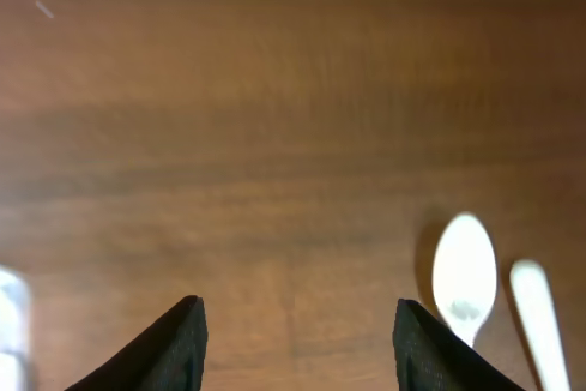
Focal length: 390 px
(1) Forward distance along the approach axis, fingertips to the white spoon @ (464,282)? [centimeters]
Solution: 10.3 cm
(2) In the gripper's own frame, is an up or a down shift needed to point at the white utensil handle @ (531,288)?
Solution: Down
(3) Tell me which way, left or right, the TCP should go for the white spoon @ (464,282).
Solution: Right
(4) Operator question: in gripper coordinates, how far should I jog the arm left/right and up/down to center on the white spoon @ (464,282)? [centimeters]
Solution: 9.3 cm to the right / 7.6 cm down
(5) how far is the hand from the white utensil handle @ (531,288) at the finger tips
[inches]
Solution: 7.7 in
